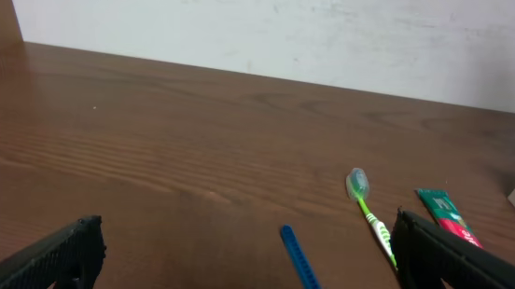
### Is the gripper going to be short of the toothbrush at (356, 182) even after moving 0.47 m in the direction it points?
nope

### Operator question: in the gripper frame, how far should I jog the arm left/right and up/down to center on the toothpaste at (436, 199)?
It's 0.22 m right and 0.16 m down.

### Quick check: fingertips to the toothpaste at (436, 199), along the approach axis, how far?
Still 0.20 m.

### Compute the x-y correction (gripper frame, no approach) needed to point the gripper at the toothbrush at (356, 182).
Shift 0.13 m right and 0.14 m down.

